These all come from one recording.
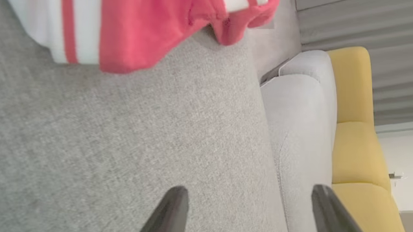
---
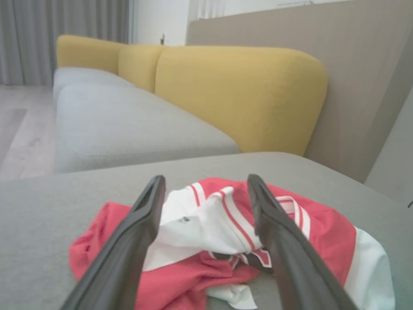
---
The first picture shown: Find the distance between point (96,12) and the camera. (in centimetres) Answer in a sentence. The estimated depth of point (96,12) from the camera is 11.0 centimeters.
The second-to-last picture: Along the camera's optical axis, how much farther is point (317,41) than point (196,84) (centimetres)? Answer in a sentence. Point (317,41) is more remote from the camera than point (196,84) by 329.1 centimeters.
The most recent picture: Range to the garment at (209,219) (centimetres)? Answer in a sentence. The garment at (209,219) has a depth from the camera of 18.0 centimeters.
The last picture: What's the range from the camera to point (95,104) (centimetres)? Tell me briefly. The camera is separated from point (95,104) by 84.0 centimeters.
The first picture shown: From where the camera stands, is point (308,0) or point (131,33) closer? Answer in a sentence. Point (308,0) and point (131,33) differ in depth, and the closer of them is point (131,33).
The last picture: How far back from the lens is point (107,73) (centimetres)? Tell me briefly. The image puts point (107,73) at a depth of 208.1 centimeters.
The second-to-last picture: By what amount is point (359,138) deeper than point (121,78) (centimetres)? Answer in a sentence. Seen from the camera, point (359,138) lies further off than point (121,78) by about 209.3 centimeters.
